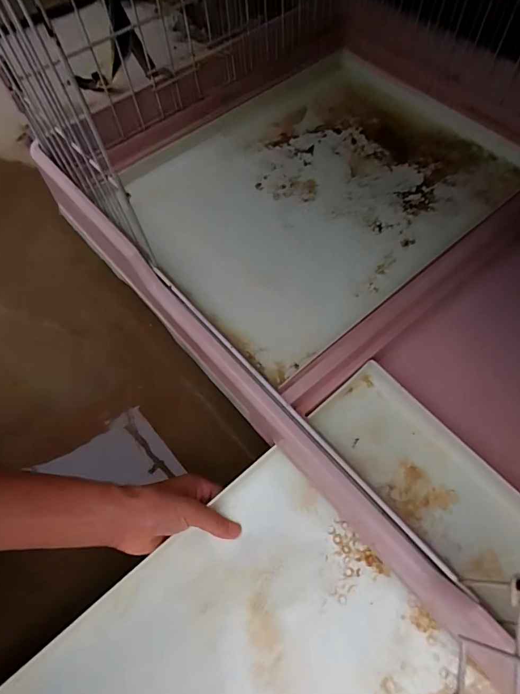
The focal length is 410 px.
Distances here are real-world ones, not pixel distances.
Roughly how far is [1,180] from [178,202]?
1.335 ft

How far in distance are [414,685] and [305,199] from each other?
0.59 metres

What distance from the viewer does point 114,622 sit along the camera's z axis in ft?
1.25

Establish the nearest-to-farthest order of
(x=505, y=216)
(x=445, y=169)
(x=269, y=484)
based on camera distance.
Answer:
(x=269, y=484) → (x=505, y=216) → (x=445, y=169)

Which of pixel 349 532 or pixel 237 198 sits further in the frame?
pixel 237 198

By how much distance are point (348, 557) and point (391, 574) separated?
0.136 feet

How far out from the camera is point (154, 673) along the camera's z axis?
0.36m

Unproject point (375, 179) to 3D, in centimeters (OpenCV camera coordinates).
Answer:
(17.4, -24.7, 62.5)

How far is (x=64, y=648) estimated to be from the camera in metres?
0.37

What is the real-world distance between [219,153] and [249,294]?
269 mm

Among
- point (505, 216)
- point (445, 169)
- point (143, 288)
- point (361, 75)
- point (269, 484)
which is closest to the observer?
point (269, 484)

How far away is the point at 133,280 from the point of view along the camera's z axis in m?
0.49

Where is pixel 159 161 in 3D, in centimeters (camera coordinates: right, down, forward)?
(-15.1, -27.5, 64.1)

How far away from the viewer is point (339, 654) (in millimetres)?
345

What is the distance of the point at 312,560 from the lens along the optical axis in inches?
15.02

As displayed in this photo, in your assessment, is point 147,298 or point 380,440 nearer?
point 380,440

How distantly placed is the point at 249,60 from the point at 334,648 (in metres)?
0.83

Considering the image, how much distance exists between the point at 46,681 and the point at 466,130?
887mm

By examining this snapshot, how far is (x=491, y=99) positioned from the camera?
0.63 m

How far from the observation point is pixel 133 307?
659 mm

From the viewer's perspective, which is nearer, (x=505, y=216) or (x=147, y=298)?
(x=147, y=298)

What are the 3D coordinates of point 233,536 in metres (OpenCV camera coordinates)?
(-0.026, 0.189, 0.392)

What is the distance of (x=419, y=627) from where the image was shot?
1.131ft
